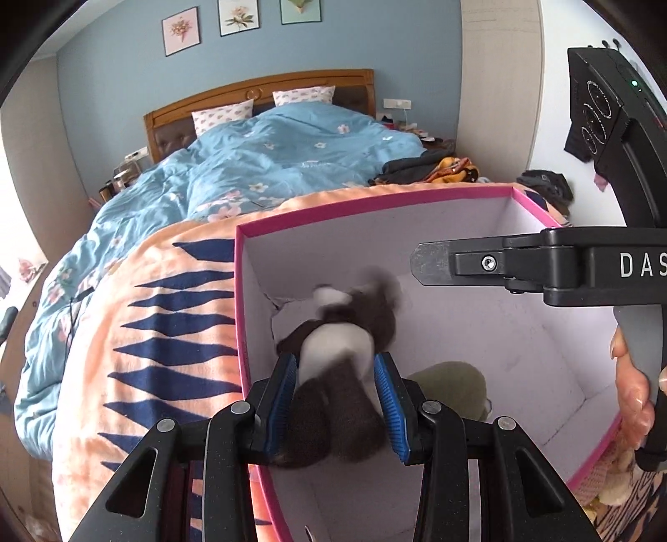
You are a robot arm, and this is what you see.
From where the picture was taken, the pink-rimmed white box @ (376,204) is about 20.1 cm away.
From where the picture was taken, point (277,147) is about 101.0 cm away.
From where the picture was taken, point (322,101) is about 131.5 cm away.
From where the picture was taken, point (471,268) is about 8.5 cm away.
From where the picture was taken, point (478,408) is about 13.3 cm away.
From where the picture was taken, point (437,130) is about 180.3 cm away.
